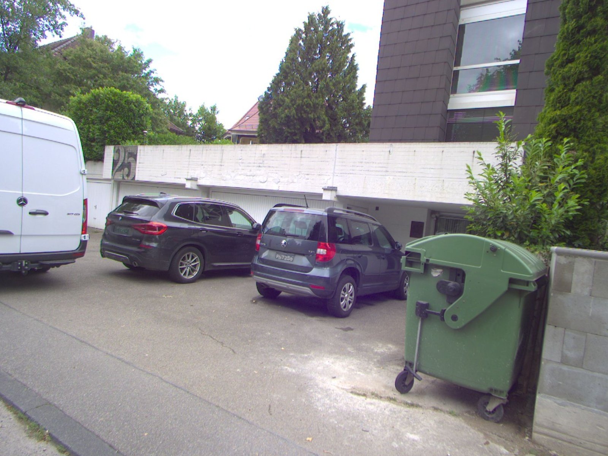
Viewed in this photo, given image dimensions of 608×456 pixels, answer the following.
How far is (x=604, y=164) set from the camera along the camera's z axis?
405 cm

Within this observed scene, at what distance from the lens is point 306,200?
11.2 metres

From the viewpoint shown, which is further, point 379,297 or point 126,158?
point 126,158

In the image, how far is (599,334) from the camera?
99.4 inches

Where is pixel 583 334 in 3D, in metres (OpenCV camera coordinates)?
(1.97, 0.73, 2.56)

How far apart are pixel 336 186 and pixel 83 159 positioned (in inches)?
227

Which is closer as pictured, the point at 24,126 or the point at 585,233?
the point at 585,233

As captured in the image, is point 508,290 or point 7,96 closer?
point 508,290

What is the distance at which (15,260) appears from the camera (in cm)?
541

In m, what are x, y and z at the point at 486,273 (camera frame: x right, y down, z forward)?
(1.42, 0.34, 2.86)

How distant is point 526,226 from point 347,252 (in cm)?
257

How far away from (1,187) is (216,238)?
11.7ft

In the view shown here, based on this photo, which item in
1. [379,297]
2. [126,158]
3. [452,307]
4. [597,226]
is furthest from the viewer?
[126,158]

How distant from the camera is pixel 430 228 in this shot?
440 inches

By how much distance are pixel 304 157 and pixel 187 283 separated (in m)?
4.92

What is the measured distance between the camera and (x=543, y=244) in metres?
3.96

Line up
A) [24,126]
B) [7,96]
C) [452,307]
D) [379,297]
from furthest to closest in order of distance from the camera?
[7,96]
[379,297]
[24,126]
[452,307]

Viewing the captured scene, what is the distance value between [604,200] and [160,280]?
715 centimetres

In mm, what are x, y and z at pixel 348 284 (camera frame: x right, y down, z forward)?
(703, 865, 5910)

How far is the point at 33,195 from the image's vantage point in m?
5.56

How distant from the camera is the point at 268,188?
1117 centimetres

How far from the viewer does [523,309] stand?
9.18 ft

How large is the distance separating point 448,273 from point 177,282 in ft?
18.5
